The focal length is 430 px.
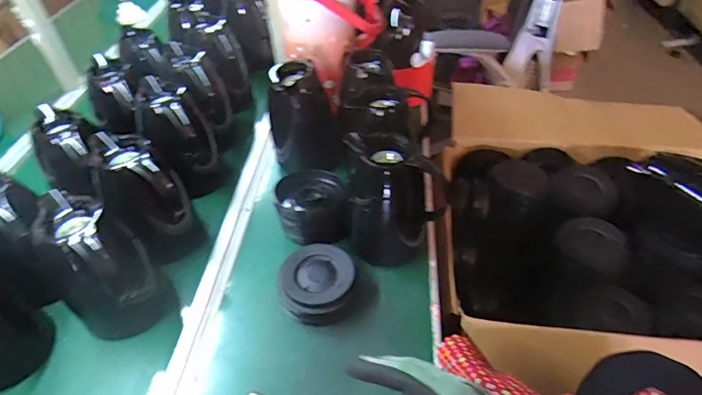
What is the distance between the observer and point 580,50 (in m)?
2.254

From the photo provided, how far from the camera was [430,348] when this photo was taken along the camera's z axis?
614 millimetres

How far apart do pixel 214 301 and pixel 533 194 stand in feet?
2.127

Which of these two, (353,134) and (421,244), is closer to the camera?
(353,134)

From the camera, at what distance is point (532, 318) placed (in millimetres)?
843

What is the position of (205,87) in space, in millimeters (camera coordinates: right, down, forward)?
(-275, -208, 823)

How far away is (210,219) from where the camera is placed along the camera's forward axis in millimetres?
806

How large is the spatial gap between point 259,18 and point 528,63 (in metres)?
0.984

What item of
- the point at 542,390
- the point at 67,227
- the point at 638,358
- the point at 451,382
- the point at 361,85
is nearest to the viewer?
the point at 451,382

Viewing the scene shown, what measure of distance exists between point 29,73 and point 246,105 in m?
0.649

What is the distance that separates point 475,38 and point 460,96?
11.34 inches

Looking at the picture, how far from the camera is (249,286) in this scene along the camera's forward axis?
0.713 meters

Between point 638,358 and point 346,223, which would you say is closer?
point 638,358

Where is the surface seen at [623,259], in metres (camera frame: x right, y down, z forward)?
(0.496, 0.113, 0.789)

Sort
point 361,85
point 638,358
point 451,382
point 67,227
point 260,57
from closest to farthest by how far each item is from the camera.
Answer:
point 451,382
point 638,358
point 67,227
point 361,85
point 260,57

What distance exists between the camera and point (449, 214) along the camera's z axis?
811 mm

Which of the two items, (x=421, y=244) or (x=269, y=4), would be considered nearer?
(x=421, y=244)

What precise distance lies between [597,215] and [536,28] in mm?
706

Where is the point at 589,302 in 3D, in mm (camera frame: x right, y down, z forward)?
(431, 190, 783)

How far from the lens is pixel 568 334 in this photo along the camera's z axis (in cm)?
64.4

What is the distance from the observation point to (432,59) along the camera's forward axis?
0.980m

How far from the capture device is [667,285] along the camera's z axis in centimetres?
76.3

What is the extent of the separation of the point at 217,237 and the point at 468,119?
2.624 feet
